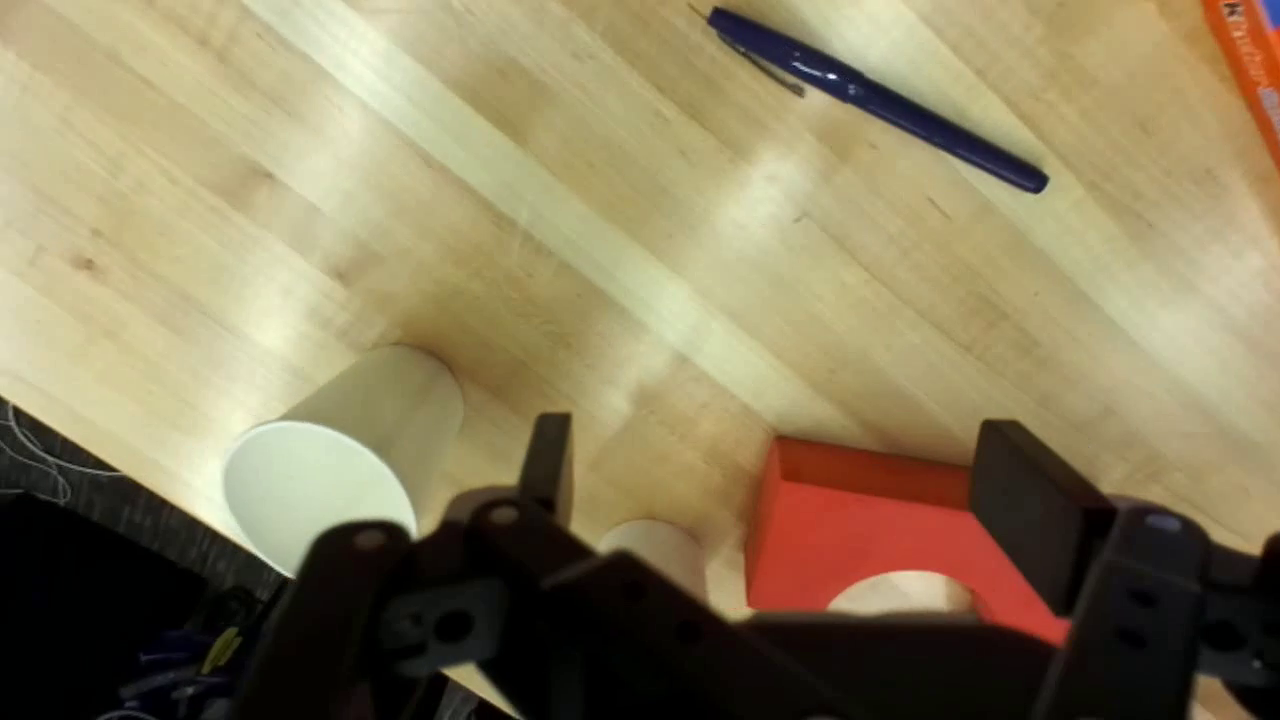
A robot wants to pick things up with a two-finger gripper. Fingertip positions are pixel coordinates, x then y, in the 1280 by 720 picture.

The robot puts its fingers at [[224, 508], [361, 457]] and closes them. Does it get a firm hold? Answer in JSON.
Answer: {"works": false, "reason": "finger_hits_object"}

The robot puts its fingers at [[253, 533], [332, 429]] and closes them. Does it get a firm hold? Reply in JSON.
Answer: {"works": false, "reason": "finger_hits_object"}

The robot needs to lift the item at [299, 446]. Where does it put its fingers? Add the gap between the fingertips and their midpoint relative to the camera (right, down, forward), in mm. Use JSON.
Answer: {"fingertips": [[248, 417], [454, 492]], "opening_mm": 88, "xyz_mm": [-119, 39, 303]}

